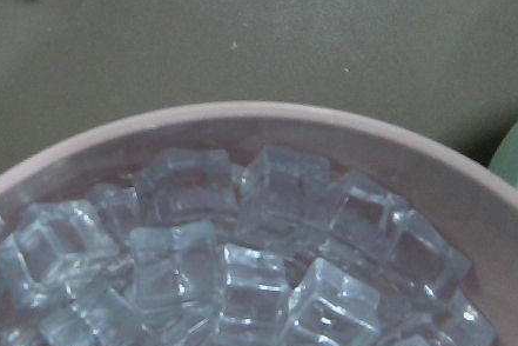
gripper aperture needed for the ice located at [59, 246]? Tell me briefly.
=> I'd put it at 30 mm.
